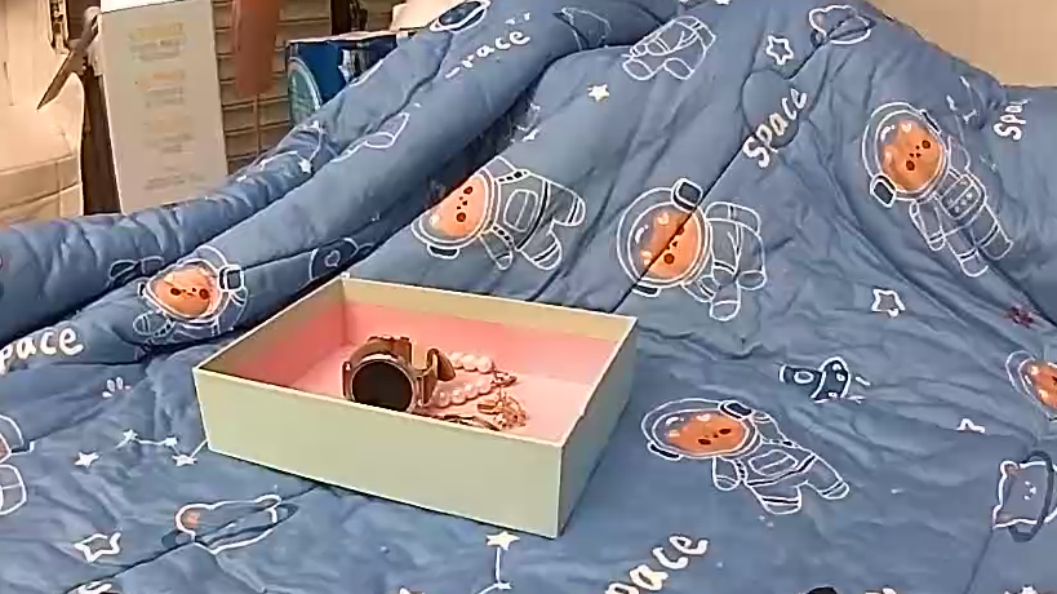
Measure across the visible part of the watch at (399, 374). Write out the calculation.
Real span ~ 5.4 cm
Endpoints: (344, 362), (440, 383)
Span in the image = sqrt((440 - 344)**2 + (383 - 362)**2) = 98 px
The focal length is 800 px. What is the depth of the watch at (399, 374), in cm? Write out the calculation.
Depth = focal length * real span / span in the image = 800 * 5.4 / 98 = 44.1 cm
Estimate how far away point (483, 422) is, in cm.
43.9
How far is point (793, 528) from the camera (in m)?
0.337
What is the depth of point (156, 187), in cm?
74.0
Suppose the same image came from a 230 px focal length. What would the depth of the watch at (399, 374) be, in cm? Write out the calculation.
Depth = focal length * real span / span in the image = 230 * 5.4 / 98 = 12.7 cm
